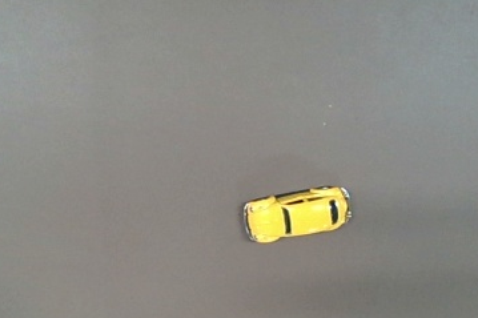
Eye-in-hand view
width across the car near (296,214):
4.9 centimeters
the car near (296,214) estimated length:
11.1 centimeters
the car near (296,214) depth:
53.2 centimeters
